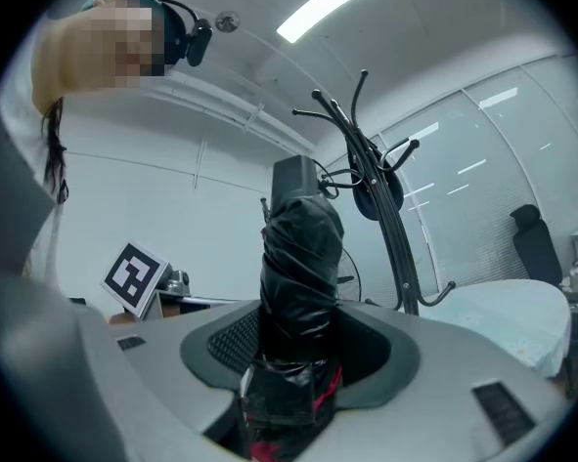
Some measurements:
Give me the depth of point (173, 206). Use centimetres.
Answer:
109.6
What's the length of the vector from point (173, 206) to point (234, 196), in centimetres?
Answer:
61.6
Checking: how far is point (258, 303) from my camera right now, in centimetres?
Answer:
9.9
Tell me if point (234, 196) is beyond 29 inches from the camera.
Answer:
Yes
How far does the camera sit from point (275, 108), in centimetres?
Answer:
175.3
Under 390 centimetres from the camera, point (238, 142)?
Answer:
Yes
